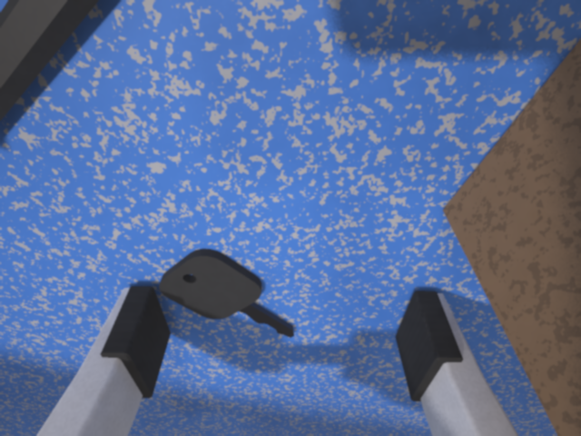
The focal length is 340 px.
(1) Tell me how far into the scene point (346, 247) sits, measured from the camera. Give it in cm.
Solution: approximately 9.6 centimeters
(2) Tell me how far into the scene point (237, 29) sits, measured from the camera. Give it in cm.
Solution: approximately 6.0 centimeters
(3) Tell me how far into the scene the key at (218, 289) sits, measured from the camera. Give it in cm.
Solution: approximately 10.4 centimeters
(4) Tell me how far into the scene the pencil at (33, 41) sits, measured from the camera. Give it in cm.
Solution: approximately 5.4 centimeters
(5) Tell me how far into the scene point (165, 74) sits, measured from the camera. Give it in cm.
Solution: approximately 6.5 centimeters
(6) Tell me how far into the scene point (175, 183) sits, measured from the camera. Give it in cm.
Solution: approximately 8.2 centimeters
